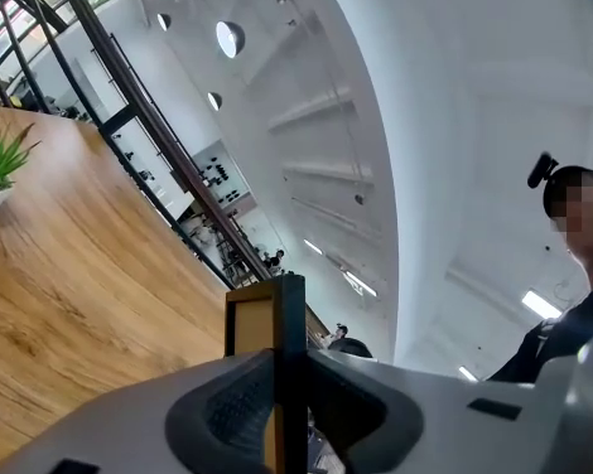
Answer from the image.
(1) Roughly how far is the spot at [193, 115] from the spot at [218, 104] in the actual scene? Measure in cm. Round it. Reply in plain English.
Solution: As the crow flies, the spot at [193, 115] to the spot at [218, 104] is 91 cm.
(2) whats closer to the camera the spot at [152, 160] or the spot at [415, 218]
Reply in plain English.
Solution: Of the spot at [415, 218] and the spot at [152, 160], the one nearer the lens is the spot at [415, 218].
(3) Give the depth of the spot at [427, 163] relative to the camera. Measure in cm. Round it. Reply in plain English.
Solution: From where the picture was taken, the spot at [427, 163] is about 149 cm away.
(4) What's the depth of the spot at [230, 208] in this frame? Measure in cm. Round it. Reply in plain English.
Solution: The spot at [230, 208] has a depth from the camera of 608 cm.
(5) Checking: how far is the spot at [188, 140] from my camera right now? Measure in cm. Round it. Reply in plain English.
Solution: The distance from the camera to the spot at [188, 140] is 478 cm.
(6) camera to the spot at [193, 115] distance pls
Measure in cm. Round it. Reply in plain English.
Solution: The picture puts the spot at [193, 115] at a depth of 455 cm.
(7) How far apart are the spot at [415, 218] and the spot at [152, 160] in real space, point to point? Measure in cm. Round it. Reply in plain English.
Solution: Taking depth into account, the spot at [415, 218] and the spot at [152, 160] are 586 cm apart.
